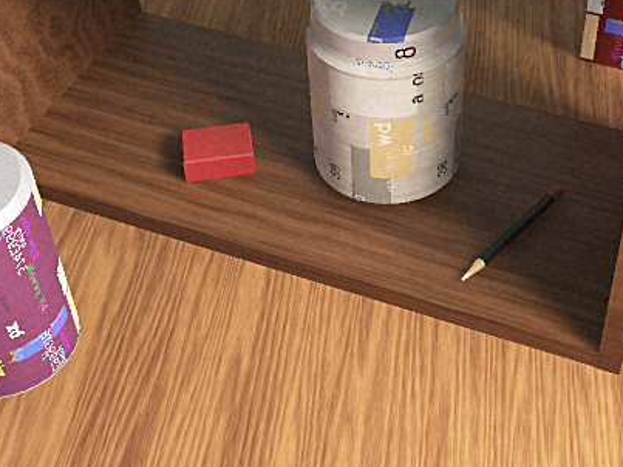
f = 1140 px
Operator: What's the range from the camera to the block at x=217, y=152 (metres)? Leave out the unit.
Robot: 0.644
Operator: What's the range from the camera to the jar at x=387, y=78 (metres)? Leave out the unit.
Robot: 0.560
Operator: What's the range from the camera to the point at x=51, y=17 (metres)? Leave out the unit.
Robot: 0.682
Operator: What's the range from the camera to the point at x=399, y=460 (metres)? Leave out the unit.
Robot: 0.528
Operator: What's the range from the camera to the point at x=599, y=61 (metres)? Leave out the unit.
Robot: 0.723
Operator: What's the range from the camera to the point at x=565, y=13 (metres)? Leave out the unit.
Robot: 0.766
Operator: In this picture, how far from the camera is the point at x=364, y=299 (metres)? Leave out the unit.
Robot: 0.598
